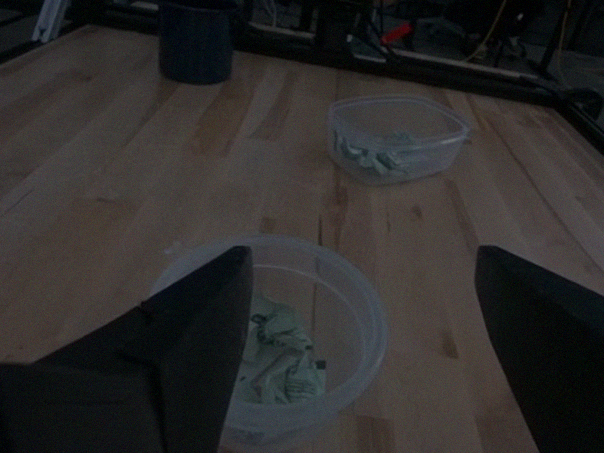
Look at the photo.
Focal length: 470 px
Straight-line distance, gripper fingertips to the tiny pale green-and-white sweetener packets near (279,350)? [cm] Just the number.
14.5

